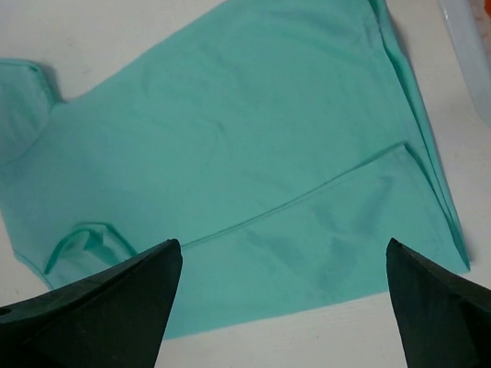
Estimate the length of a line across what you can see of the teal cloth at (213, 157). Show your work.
True span ≈ 33.2 cm
Edge pixels: (182, 29), (254, 319)
Apparent span = √((254 - 182)² + (319 - 29)²) = 299 px
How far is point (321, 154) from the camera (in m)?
0.35
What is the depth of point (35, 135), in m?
0.45
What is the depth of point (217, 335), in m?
0.48
